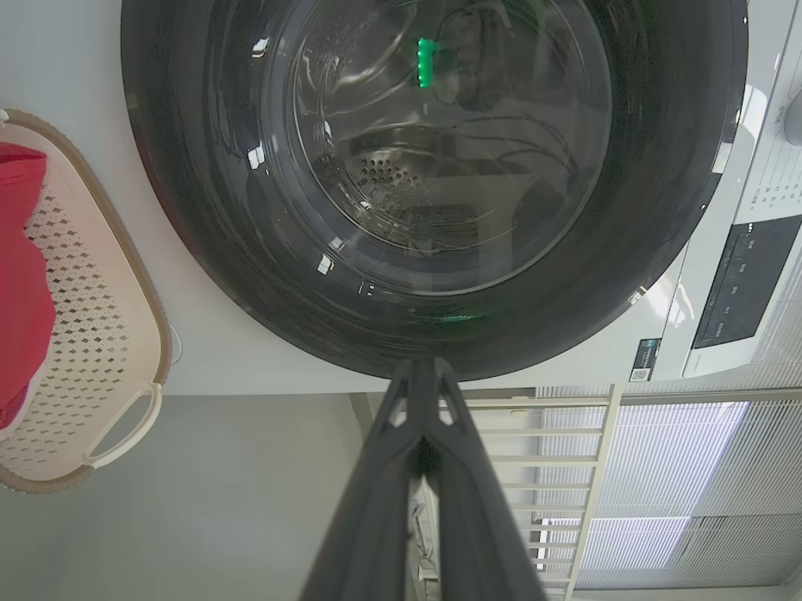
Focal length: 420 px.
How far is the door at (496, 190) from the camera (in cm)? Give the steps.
Physical span ≈ 46.2 cm
Edges: (153, 190), (713, 190)
Apparent span = 713 − 153 = 560 px
Depth = focal length × physical span / apparent span = 420 × 46.2 / 560 = 34.6 cm
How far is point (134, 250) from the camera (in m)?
0.427
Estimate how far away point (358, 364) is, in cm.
44.1
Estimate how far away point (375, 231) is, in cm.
43.4
